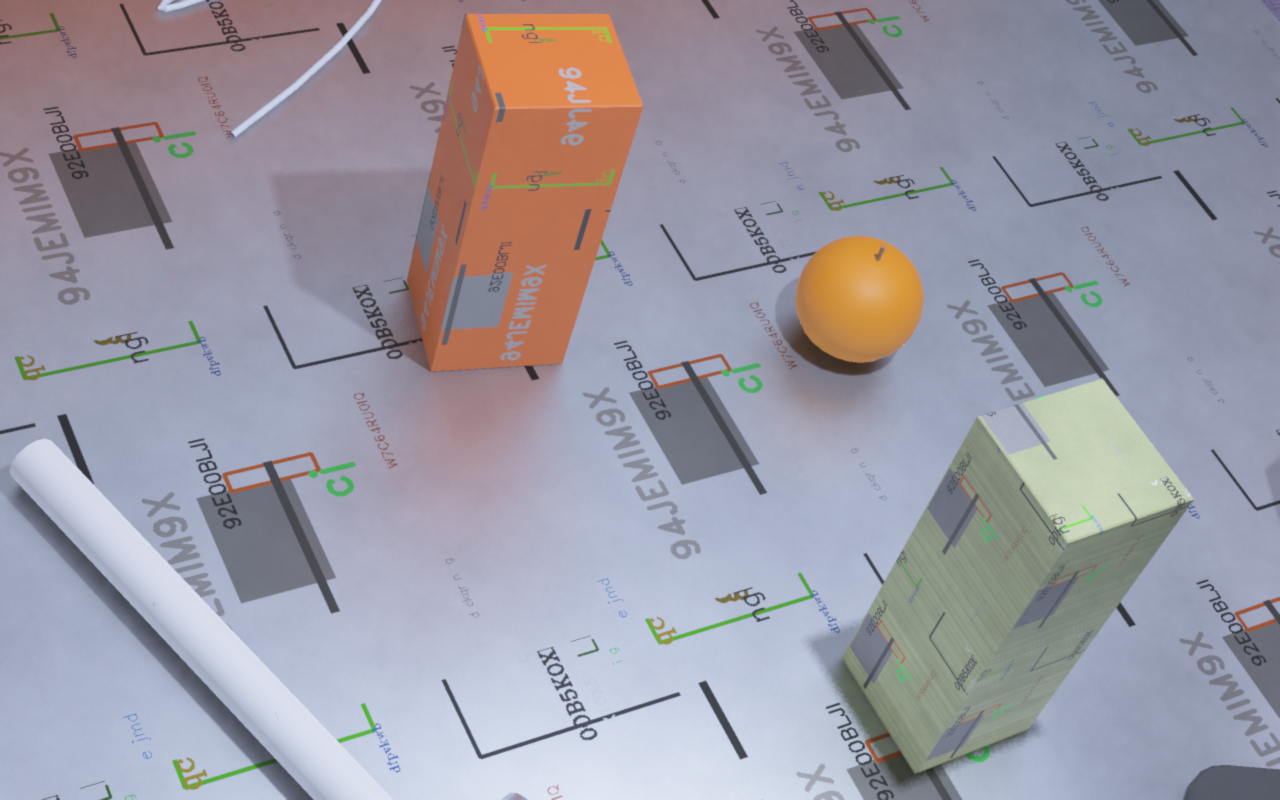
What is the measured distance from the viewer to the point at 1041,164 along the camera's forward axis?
1.351m

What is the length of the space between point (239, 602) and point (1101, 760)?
17.17 inches

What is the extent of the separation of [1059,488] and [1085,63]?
0.599 m

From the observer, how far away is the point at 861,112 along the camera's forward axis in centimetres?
134.2

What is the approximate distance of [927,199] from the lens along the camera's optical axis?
130.5cm

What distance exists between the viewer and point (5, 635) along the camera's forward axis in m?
0.970

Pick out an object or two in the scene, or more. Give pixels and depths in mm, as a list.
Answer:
- box (1012, 571): 927 mm

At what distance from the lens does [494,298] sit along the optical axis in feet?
3.581

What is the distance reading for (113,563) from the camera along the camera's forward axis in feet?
3.224

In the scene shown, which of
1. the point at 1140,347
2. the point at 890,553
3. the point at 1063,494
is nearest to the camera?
the point at 1063,494

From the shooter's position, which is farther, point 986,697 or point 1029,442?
point 986,697

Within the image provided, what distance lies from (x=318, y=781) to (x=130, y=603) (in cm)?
13.1

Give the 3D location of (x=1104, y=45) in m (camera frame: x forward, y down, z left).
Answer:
(1.446, -0.242, -0.317)

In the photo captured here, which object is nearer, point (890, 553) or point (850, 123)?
point (890, 553)

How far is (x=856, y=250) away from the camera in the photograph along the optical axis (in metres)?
1.167

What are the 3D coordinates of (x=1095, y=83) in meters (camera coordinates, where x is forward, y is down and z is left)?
(1.417, -0.212, -0.305)

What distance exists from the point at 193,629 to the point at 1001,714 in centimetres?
38.7

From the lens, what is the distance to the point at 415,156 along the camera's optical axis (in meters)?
1.226
